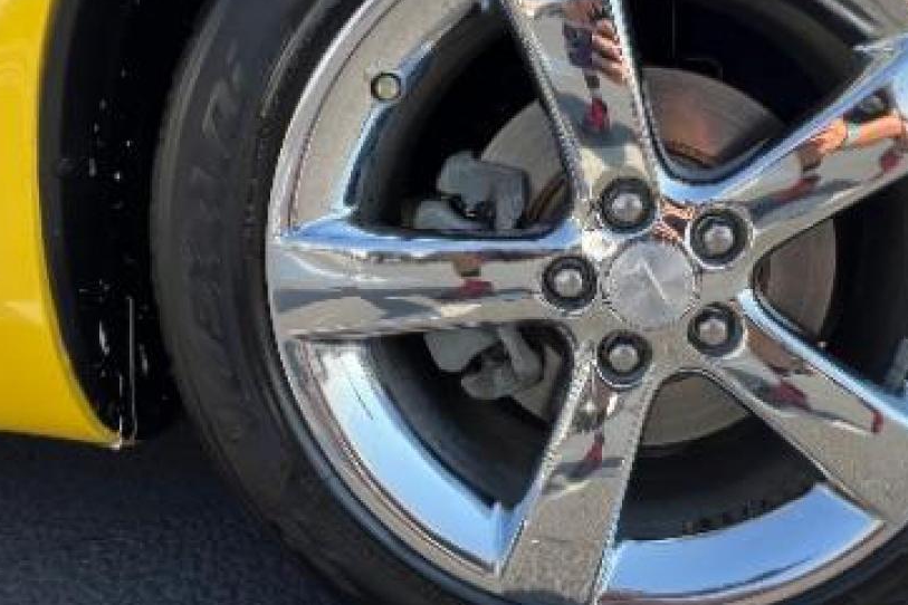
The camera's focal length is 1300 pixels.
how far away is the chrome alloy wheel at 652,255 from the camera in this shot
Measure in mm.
The camera is separated from the chrome alloy wheel at 652,255 by 881mm.

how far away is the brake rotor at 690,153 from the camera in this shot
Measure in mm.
The camera is separated from the brake rotor at 690,153 by 995mm.

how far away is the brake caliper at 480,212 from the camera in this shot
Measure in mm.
The camera is separated from the brake caliper at 480,212 by 984mm.

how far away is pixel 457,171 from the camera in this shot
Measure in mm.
The camera is separated from pixel 457,171 by 993mm.

